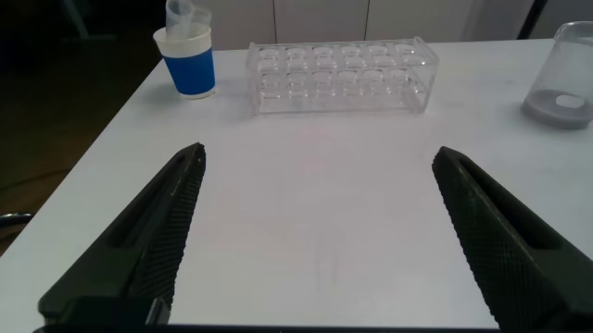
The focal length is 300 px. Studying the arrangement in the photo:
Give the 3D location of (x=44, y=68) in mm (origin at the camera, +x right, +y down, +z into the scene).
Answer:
(-2047, -802, 2454)

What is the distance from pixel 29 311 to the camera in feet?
0.744

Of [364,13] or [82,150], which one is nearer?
[364,13]

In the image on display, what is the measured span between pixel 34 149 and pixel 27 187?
0.344 meters

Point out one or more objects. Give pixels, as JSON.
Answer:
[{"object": "beaker", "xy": [567, 79]}]

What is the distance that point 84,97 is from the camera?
82.25 inches

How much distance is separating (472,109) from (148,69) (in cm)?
248.5

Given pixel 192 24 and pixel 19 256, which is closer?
pixel 19 256

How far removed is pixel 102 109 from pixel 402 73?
2.108 m

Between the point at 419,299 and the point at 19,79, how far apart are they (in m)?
3.176

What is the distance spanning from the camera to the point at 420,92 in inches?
15.58

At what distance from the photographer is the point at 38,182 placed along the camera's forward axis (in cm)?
147.2

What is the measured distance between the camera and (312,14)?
127.7cm

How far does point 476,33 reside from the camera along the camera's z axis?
4.078 ft

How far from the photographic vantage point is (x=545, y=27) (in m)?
1.453

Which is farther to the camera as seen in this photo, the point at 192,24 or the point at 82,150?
the point at 82,150

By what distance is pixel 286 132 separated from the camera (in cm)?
38.1

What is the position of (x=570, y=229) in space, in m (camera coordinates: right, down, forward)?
(0.245, 0.057, 0.261)
